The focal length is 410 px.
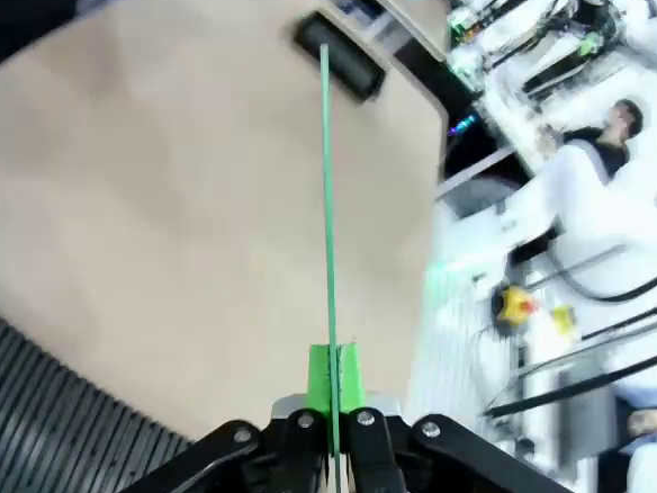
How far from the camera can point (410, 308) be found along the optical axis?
0.55m

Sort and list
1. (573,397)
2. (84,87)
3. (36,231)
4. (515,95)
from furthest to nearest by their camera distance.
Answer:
(515,95), (573,397), (84,87), (36,231)

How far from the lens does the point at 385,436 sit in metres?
0.10

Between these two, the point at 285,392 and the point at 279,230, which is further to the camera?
the point at 279,230

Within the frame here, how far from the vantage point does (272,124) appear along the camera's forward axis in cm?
50.9

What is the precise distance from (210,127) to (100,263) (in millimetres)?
210

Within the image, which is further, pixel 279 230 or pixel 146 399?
pixel 279 230

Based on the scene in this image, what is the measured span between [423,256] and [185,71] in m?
0.43

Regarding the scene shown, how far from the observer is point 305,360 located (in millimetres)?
398

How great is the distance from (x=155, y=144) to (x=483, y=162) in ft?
6.54

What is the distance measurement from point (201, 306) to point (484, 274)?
2.486ft

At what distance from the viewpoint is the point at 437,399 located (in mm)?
747

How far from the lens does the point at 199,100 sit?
1.456ft

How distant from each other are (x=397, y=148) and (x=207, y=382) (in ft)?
1.72

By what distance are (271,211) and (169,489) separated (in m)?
0.38

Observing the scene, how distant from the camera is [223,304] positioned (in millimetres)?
363

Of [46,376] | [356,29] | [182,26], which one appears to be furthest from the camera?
[356,29]

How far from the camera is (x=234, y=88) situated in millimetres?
490

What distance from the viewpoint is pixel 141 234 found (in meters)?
0.34

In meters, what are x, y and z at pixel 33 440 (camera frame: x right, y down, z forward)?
(-0.194, 0.124, 0.194)

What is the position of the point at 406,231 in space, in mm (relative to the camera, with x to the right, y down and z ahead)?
(118, -23, 611)

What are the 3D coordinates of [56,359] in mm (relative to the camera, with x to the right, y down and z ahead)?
(-200, 81, 246)

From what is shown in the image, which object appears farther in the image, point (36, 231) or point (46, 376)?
point (36, 231)
